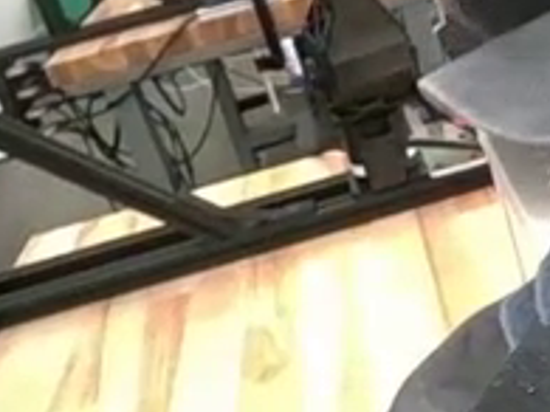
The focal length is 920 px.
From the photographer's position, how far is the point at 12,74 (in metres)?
2.005

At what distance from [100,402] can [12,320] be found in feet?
0.634

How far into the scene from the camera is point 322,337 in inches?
25.19

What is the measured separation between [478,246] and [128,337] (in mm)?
275

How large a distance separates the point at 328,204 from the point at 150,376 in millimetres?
216

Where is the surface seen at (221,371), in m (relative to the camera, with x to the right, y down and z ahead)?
(-0.033, 0.113, 0.650)

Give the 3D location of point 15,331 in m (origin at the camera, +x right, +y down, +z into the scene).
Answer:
(-0.204, 0.104, 0.821)

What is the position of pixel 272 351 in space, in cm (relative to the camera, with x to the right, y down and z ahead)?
(0.1, 10.0, 64.9)

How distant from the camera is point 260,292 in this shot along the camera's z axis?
733 mm

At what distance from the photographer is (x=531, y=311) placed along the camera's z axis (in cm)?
21.8

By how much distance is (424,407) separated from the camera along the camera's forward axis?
17.02 inches

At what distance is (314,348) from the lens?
63.3 cm

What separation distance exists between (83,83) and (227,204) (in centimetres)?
109.3

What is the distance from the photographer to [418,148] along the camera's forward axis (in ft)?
2.569

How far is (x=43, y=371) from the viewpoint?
737mm

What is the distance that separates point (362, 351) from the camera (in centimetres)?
60.8
